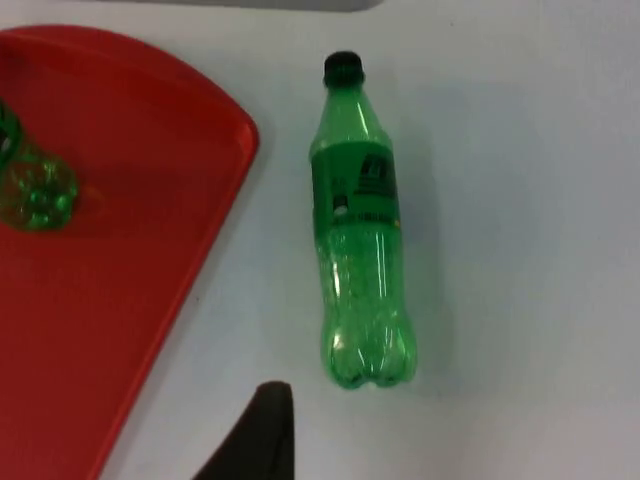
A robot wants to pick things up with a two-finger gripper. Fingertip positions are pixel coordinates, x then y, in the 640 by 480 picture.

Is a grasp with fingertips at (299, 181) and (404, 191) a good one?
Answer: Yes

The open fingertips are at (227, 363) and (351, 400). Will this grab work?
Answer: No

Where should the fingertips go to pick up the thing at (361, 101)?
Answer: [[297, 214], [412, 203]]

